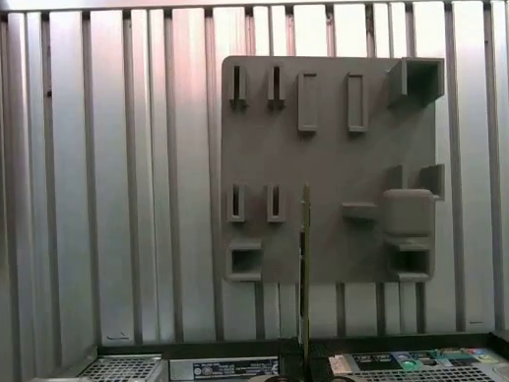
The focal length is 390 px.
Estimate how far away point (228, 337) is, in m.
0.378
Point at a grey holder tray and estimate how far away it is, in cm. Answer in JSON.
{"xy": [340, 125], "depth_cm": 37.4}
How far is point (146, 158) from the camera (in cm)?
37.7
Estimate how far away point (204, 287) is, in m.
0.378
